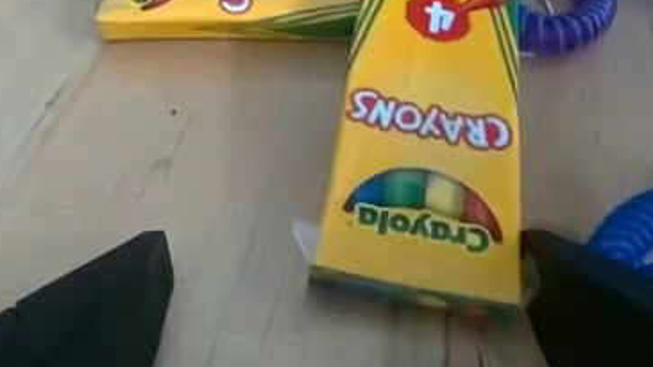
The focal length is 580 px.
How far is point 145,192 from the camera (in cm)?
12.2

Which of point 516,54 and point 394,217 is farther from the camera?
point 516,54

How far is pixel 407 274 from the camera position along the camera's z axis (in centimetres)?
10.3

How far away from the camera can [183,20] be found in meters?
0.14

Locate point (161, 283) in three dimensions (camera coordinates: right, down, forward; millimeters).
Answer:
(-29, 17, 101)

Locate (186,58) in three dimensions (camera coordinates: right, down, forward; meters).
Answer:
(-0.036, -0.032, 0.145)

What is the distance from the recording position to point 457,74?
4.81 inches

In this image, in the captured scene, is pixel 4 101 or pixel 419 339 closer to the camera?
pixel 419 339

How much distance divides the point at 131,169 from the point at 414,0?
0.242ft

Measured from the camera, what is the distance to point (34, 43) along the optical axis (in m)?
0.14

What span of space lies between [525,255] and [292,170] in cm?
5.1

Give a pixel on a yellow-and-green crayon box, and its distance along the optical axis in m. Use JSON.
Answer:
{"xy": [426, 115], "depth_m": 0.116}

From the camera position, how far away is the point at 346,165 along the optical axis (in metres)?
0.11

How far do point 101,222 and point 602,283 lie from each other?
3.59 inches

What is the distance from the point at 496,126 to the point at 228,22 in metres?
0.07

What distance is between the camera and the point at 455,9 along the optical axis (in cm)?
13.0

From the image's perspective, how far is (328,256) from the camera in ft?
0.34
